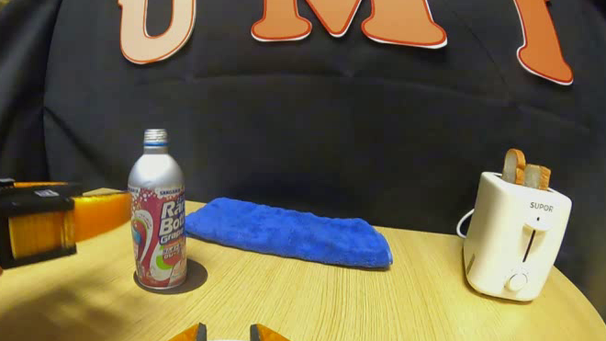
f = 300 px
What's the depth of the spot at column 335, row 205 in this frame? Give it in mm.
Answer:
570 millimeters.
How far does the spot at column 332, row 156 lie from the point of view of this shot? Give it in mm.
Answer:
550 millimeters.
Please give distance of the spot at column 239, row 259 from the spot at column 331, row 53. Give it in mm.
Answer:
431 millimeters.
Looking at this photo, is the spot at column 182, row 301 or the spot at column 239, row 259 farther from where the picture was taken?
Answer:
The spot at column 239, row 259.
